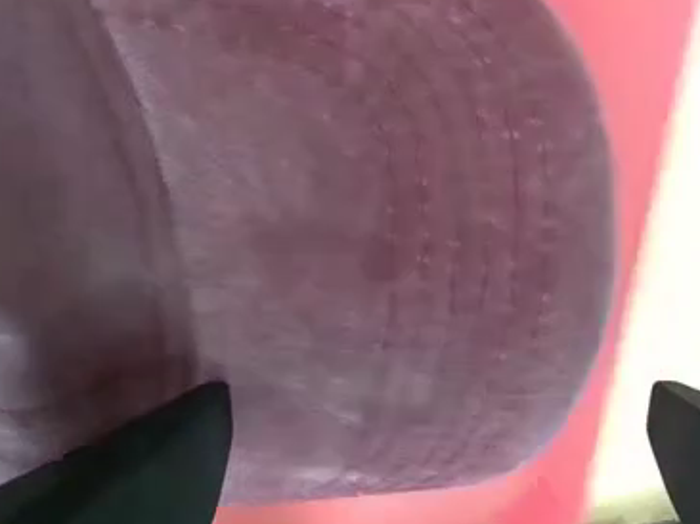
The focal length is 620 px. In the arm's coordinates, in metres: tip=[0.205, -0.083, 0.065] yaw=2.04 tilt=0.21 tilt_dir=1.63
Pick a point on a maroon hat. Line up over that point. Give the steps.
Maroon hat: pixel (345, 243)
Spot straight below the gripper: (431, 380)
Gap right in the image ≈ -0.015 m
Gap up in the image ≈ 0.029 m
Image right, in the arm's axes = (cos(yaw), sin(yaw)) = (cos(2.04), sin(2.04)) = (-0.452, 0.892)
Image up, in the arm's axes = (-sin(yaw), cos(yaw)) = (-0.892, -0.452)
Move = gap right × image right + gap up × image up = -0.015 × (-0.452, 0.892) + 0.029 × (-0.892, -0.452) = (-0.019, -0.026) m
Target = tip + move = (0.205, -0.083) + (-0.019, -0.026) = (0.186, -0.109) m
Length of the move = √((-0.019)² + (-0.026)²) = 0.032 m
Lined up to begin with (within 0.02 m)? 0.032 ≥ 0.02, so no
